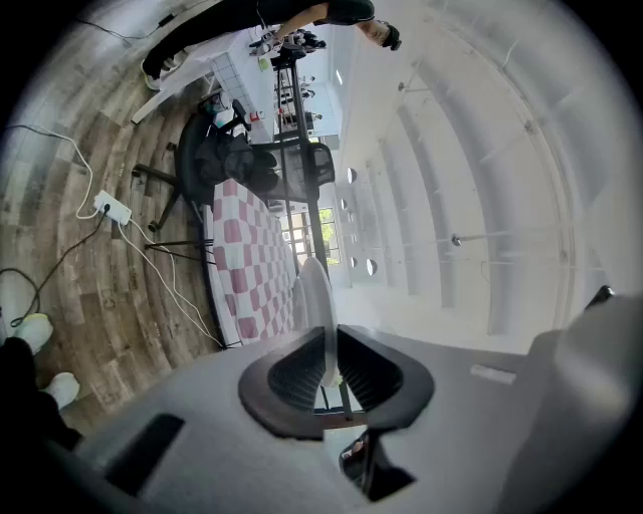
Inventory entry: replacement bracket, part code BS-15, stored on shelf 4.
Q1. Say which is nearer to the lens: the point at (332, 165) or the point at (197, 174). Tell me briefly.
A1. Closer: the point at (197, 174)

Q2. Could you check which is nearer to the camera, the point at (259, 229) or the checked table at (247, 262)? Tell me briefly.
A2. Going with the checked table at (247, 262).

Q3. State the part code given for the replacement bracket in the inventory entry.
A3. The part code for the replacement bracket is BS-15.

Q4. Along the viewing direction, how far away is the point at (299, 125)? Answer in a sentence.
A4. I'd say 43.2 inches.

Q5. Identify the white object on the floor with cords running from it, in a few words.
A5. A power strip

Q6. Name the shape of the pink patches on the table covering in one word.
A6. Square

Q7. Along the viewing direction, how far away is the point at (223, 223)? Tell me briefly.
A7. Roughly 19.1 inches.

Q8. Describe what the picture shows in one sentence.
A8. A sideways wide-angle view shows a gripper holding a white plate near a pink and white table, with an office chair and a person in dark clothes farther off in a bright room.

